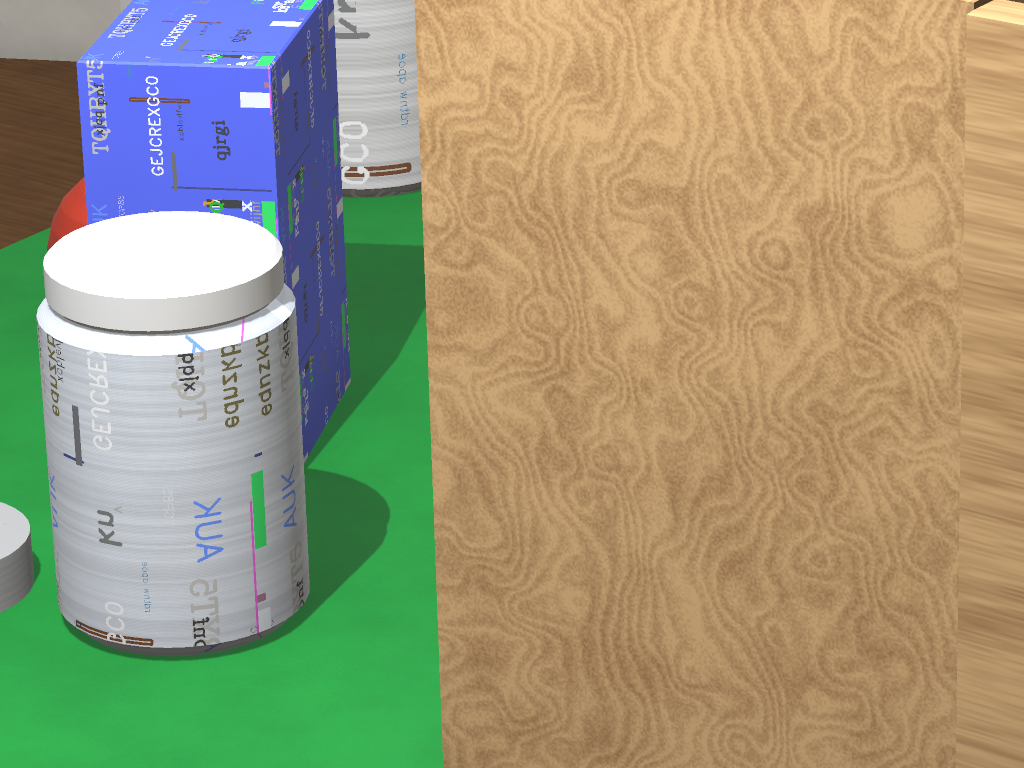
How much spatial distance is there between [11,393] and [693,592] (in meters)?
0.487

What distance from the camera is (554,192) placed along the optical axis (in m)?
1.148

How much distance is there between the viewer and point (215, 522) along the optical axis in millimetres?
1349

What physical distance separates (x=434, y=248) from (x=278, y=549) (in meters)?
0.216

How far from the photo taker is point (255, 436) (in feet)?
4.418

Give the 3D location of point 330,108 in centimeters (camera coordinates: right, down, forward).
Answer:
(-6.7, -10.1, 153.0)

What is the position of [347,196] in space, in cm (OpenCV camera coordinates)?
(-7.0, -8.0, 177.8)

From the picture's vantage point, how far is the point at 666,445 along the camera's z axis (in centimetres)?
115.4

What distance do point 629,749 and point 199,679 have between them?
20.6 centimetres

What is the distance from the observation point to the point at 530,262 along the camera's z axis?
1.161 m

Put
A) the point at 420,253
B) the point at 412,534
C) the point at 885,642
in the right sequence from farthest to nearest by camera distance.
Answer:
the point at 420,253 > the point at 412,534 > the point at 885,642

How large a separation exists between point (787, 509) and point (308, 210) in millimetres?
407

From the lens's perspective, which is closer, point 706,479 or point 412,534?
point 706,479

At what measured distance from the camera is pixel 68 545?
1368 mm

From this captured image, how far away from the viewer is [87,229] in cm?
137.5

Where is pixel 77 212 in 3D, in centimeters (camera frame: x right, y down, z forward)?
(-16.6, -6.6, 159.7)

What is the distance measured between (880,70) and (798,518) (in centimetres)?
13.5

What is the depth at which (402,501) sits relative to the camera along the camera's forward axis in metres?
1.481

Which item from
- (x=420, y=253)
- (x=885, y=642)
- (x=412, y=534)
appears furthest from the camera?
(x=420, y=253)

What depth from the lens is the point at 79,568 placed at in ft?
4.483

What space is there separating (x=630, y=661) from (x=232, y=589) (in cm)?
21.3

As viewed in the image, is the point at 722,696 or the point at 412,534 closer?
the point at 722,696

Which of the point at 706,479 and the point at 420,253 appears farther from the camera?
the point at 420,253
